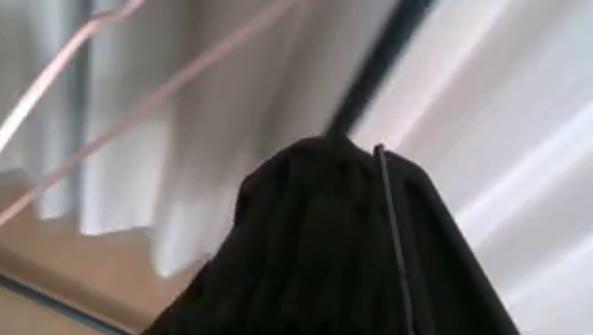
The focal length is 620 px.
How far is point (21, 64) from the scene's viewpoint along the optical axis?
0.947 meters

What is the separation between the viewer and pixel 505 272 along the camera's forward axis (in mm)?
914

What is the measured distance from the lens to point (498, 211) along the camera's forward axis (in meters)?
0.813

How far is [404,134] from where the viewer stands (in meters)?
0.839

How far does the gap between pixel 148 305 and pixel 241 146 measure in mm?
415

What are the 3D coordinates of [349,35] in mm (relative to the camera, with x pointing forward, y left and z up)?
(699, -60, 147)

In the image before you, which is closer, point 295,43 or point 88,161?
point 295,43

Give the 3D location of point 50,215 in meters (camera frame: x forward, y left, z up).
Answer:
(1.176, 0.464, -0.091)

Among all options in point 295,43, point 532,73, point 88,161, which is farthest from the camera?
point 88,161

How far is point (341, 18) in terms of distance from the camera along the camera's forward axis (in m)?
0.699

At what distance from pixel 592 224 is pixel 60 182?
871mm

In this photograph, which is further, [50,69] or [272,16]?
[50,69]

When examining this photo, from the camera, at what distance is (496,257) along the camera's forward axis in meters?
0.899

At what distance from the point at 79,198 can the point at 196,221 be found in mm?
210

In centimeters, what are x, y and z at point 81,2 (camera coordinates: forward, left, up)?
(79.1, 26.9, 20.5)

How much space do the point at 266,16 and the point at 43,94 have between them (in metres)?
0.413

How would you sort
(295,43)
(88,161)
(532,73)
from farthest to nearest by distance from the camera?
(88,161) > (295,43) > (532,73)

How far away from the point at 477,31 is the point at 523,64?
68 millimetres

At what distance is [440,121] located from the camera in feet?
2.525

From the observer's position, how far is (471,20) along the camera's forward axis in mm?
657

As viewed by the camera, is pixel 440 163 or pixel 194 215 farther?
pixel 194 215

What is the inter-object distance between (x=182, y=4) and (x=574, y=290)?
0.672 meters

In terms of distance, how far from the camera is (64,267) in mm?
1152
